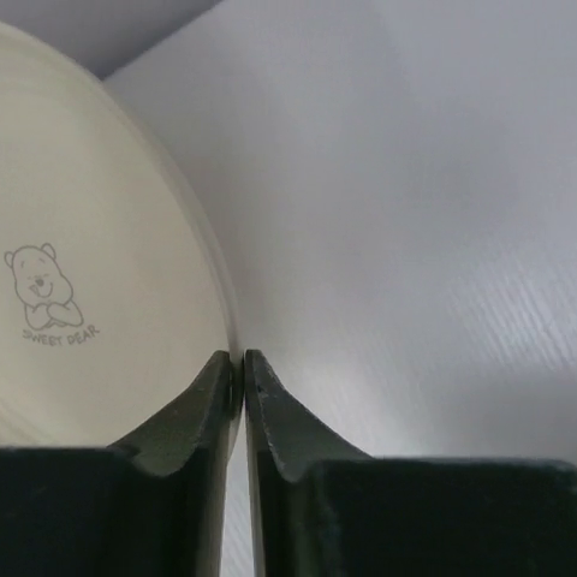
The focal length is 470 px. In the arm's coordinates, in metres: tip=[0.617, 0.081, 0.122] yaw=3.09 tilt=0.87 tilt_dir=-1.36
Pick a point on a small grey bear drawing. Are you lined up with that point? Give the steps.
Small grey bear drawing: at (42, 290)
Going straight down, the gripper lands at: (292, 326)
Offset right in the picture: about -0.086 m
Offset up in the picture: about 0.020 m
Picture right, in the arm's axes = (cos(yaw), sin(yaw)) = (cos(3.09), sin(3.09)) = (-0.999, 0.052)
Picture up, in the arm's axes = (-sin(yaw), cos(yaw)) = (-0.052, -0.999)
Move = offset right * picture right + offset up * picture up = -0.086 * (-0.999, 0.052) + 0.020 * (-0.052, -0.999) = (0.085, -0.024) m
New position = tip + move = (0.617, 0.081) + (0.085, -0.024) = (0.702, 0.057) m
Distance to move = sqrt(0.085^2 + (-0.024)^2) = 0.088 m
Lined up (within 0.02 m)? 0.088 >= 0.02, so no
